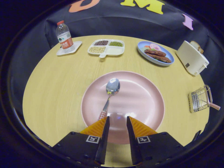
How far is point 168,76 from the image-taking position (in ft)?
0.812

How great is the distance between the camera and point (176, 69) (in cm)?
27.5

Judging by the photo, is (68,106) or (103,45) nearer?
(68,106)

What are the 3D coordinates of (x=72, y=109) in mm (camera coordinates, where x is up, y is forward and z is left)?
(-82, 180, 113)

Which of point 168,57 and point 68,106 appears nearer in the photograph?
point 68,106

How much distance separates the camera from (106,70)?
0.825ft

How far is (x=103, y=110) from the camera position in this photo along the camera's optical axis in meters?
0.174

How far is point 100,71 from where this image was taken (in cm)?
24.8

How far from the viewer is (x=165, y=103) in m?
0.188

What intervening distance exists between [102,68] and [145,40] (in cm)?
42.3

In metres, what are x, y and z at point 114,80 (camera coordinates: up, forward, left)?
(0.011, 0.212, -0.006)

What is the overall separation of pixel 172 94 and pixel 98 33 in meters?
0.689

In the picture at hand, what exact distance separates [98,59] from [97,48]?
0.229 feet

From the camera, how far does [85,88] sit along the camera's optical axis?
0.216 m

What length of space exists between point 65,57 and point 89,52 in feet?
0.462

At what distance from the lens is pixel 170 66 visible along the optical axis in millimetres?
280
